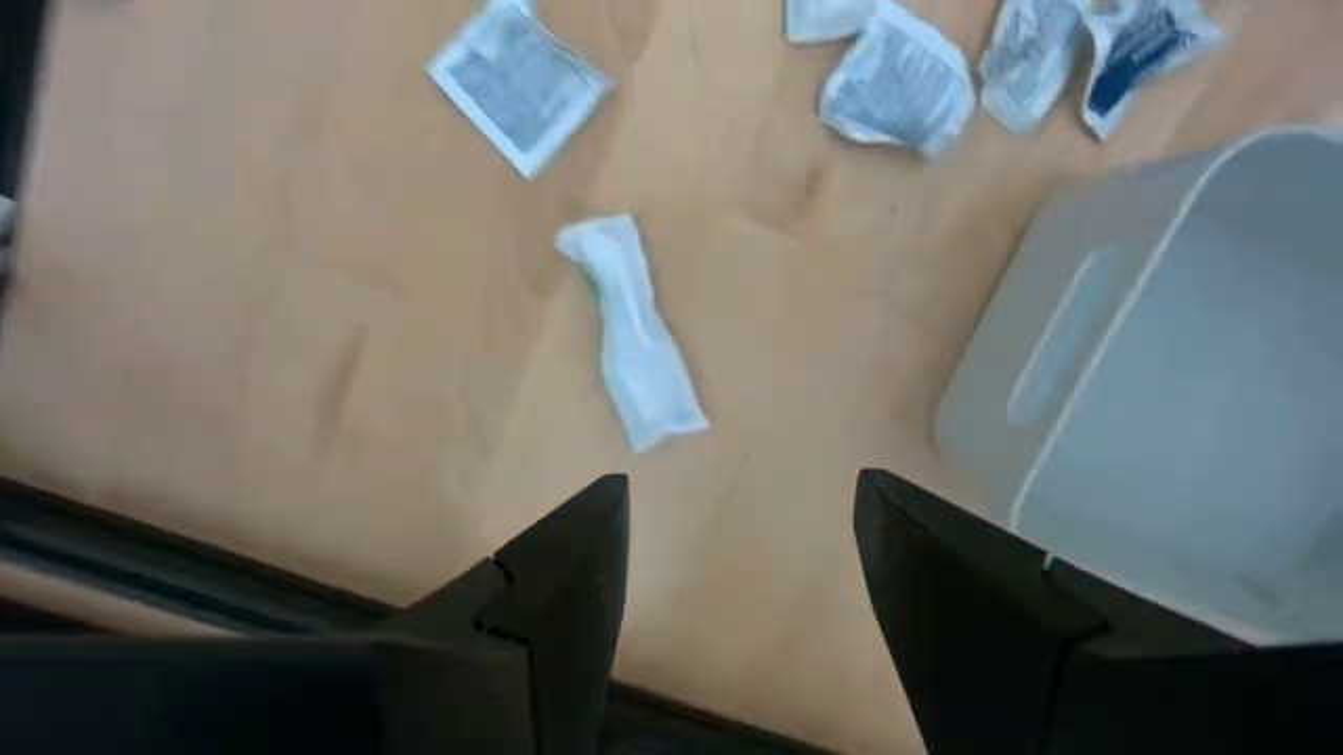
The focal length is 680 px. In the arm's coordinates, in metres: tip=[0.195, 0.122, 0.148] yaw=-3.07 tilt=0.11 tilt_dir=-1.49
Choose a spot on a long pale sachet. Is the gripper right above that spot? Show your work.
Long pale sachet: pixel (632, 359)
Going straight down, the gripper lands at: (702, 333)
Error right in the picture ≈ -0.026 m
Error up in the picture ≈ -0.008 m
Picture right, in the arm's axes = (cos(yaw), sin(yaw)) = (cos(-3.07), sin(-3.07)) = (-0.997, -0.072)
Picture up, in the arm's axes = (-sin(yaw), cos(yaw)) = (0.072, -0.997)
Move = error right × picture right + error up × picture up = -0.026 × (-0.997, -0.072) + (-0.008) × (0.072, -0.997) = (0.025, 0.010) m
New position = tip + move = (0.195, 0.122) + (0.025, 0.010) = (0.220, 0.132) m
Length of the move = √(0.025² + 0.010²) = 0.027 m
Lined up (within 0.02 m)? 0.027 ≥ 0.02, so no
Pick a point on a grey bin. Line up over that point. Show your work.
Grey bin: pixel (1176, 378)
Going straight down, the gripper lands at: (702, 333)
Error right in the picture ≈ 0.189 m
Error up in the picture ≈ -0.019 m
Picture right, in the arm's axes = (cos(yaw), sin(yaw)) = (cos(-3.07), sin(-3.07)) = (-0.997, -0.072)
Picture up, in the arm's axes = (-sin(yaw), cos(yaw)) = (0.072, -0.997)
Move = error right × picture right + error up × picture up = 0.189 × (-0.997, -0.072) + (-0.019) × (0.072, -0.997) = (-0.190, 0.005) m
New position = tip + move = (0.195, 0.122) + (-0.190, 0.005) = (0.005, 0.127) m
Length of the move = √((-0.190)² + 0.005²) = 0.190 m
Already lined up (within 0.02 m)? 0.190 ≥ 0.02, so no
